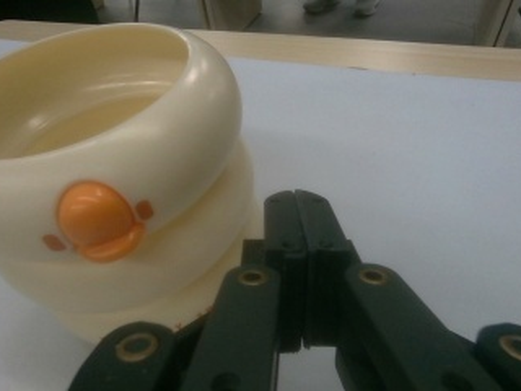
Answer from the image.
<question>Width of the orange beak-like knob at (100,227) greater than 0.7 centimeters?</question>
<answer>yes</answer>
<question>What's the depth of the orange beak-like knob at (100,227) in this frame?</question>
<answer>2.8 inches</answer>
